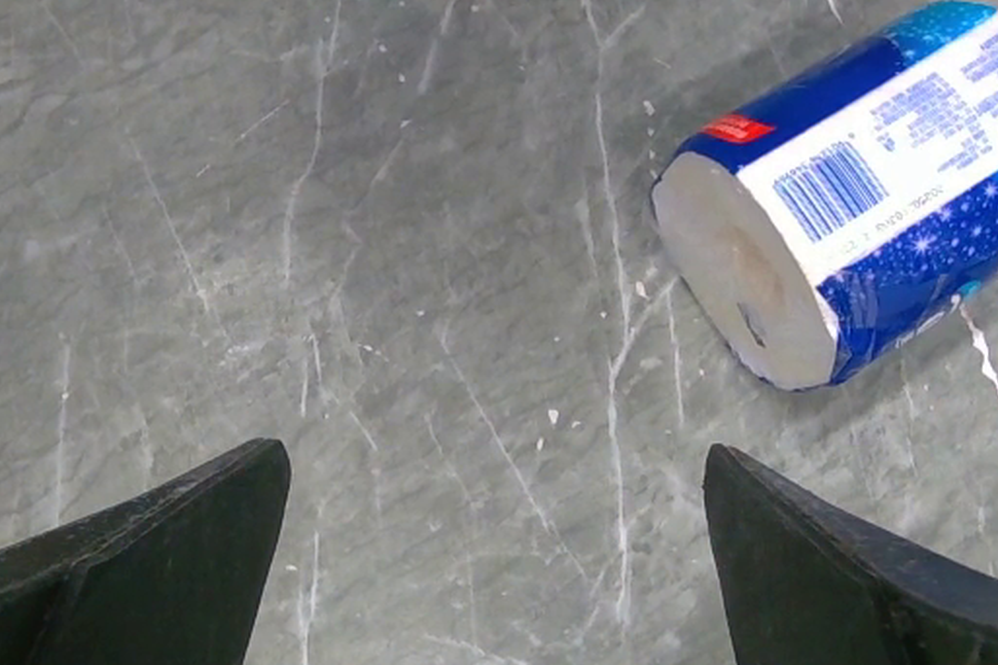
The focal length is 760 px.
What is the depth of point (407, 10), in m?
0.338
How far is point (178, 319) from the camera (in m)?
0.322
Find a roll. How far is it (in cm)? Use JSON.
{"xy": [833, 212], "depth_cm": 23.4}
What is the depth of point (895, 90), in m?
0.242
